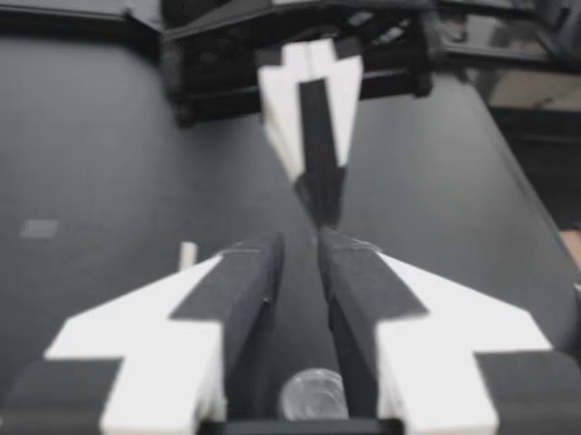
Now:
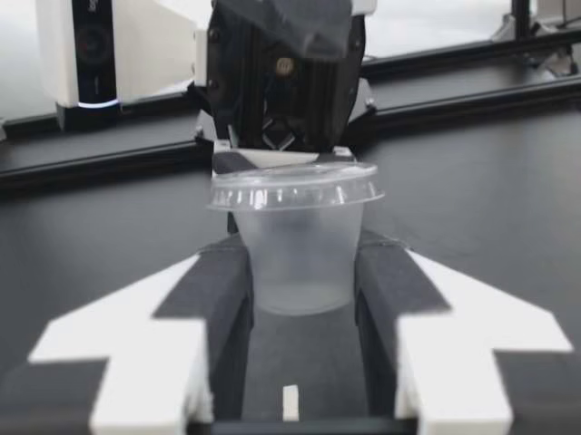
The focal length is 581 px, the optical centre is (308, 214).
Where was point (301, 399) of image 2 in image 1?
[197, 252]
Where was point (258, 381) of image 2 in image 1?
[163, 234]
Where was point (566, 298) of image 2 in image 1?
[405, 216]
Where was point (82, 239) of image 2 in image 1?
[2, 85]
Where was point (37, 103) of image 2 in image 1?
out of view
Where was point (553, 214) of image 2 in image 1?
[412, 153]
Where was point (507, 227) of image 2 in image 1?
[376, 155]
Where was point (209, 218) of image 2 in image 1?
[129, 93]
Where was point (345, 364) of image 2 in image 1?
[234, 233]
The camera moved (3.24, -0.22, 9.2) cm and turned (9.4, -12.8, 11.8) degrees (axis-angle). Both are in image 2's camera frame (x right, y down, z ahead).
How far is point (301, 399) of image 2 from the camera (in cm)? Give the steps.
Match in image 1: (197, 252)
Lens distortion: small
With the camera's turn undone = (197, 252) rotated by (-9.4, 12.8, -11.8) degrees = (346, 357)
Parallax in x = 346 - 301 = 45 px
Pixels from centre = 346 - 308 = 38 px
Depth = (focal length * move right - pixels from centre * move ahead) / parallax = (581 * 3.24 - 38 * 9.2) / 45 = (1882.44 - 349.6) / 45 = 1532.84 / 45 = 34.1 cm
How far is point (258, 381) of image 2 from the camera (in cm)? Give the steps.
Match in image 1: (163, 234)
Lens distortion: small
With the camera's turn undone = (163, 234) rotated by (-9.4, 12.8, -11.8) degrees = (310, 345)
Parallax in x = 310 - 258 = 52 px
Pixels from centre = 310 - 308 = 2 px
Depth = (focal length * move right - pixels from centre * move ahead) / parallax = (581 * 3.24 - 2 * 9.2) / 52 = (1882.44 - 18.4) / 52 = 1864.04 / 52 = 35.8 cm
